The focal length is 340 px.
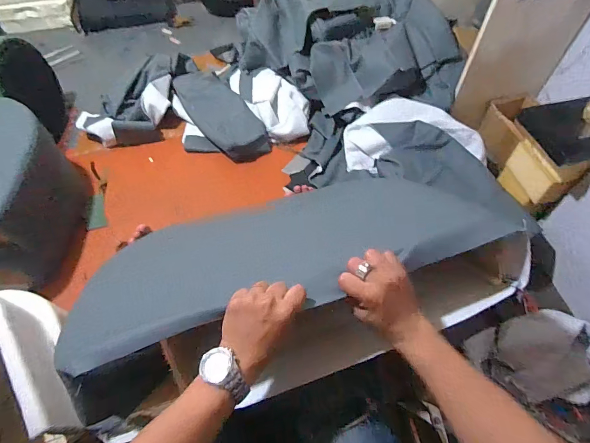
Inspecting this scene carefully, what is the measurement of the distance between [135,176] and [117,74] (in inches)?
24.52

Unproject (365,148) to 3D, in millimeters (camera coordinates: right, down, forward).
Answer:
(231, -241, 1127)

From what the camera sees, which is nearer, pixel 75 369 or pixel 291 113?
pixel 75 369

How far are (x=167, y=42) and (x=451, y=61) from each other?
4.077ft

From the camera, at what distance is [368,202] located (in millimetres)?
782

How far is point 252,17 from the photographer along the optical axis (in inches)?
46.02

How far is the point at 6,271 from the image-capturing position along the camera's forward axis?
0.911 metres

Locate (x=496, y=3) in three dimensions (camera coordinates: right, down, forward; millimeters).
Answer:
(501, -545, 866)

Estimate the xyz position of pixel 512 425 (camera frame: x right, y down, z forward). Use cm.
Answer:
(23.9, 22.3, 38.0)

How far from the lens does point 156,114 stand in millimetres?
1212

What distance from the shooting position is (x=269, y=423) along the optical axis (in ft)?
1.761

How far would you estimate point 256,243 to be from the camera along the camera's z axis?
0.739 m

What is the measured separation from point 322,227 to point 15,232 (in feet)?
2.765

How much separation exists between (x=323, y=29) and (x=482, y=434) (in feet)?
3.673

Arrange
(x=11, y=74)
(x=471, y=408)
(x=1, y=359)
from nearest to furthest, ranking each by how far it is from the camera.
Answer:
1. (x=471, y=408)
2. (x=1, y=359)
3. (x=11, y=74)

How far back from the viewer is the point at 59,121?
49.80 inches

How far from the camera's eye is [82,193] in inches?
42.60

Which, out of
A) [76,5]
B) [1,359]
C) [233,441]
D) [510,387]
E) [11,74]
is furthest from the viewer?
[76,5]

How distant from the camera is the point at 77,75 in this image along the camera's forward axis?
4.564 ft

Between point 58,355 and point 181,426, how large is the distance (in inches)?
8.08

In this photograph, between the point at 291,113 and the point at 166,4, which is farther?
the point at 166,4

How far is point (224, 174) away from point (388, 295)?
0.888 metres
